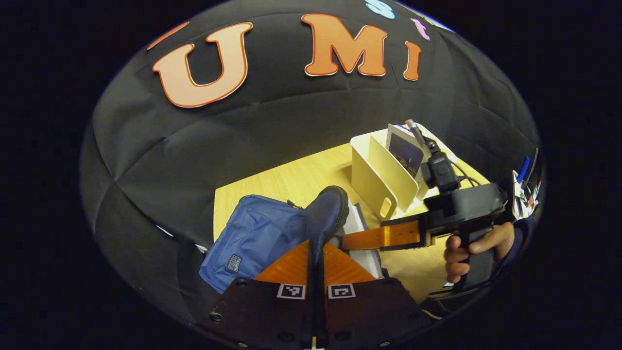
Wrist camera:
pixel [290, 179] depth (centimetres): 60
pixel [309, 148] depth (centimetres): 66
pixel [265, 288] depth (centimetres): 6
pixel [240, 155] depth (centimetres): 56
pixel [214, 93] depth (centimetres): 33
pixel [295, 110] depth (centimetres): 49
